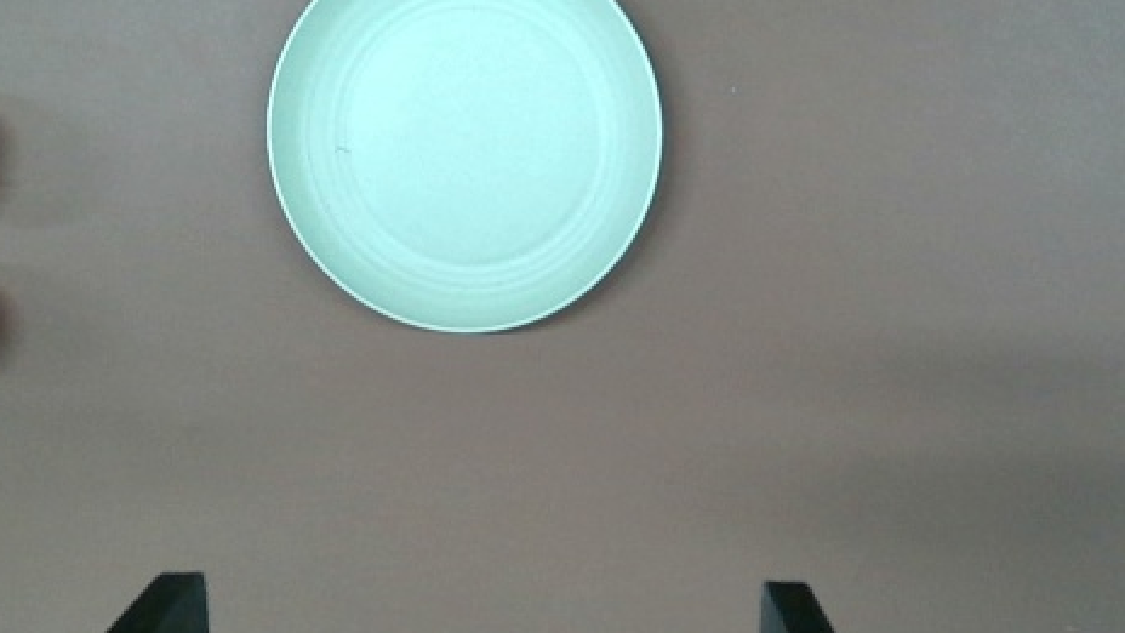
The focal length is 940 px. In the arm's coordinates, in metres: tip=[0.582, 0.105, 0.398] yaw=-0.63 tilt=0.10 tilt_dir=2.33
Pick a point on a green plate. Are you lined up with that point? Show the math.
Green plate: pixel (469, 134)
Spot straight below the gripper: (598, 292)
Gap right in the image ≈ -0.074 m
Gap up in the image ≈ 0.093 m
Image right, in the arm's axes = (cos(yaw), sin(yaw)) = (cos(-0.63), sin(-0.63)) = (0.808, -0.589)
Image up, in the arm's axes = (-sin(yaw), cos(yaw)) = (0.589, 0.808)
Move = gap right × image right + gap up × image up = -0.074 × (0.808, -0.589) + 0.093 × (0.589, 0.808) = (-0.005, 0.119) m
Target = tip + move = (0.582, 0.105) + (-0.005, 0.119) = (0.577, 0.224) m
Length of the move = √((-0.005)² + 0.119²) = 0.119 m
Lined up (within 0.02 m)? 0.119 ≥ 0.02, so no
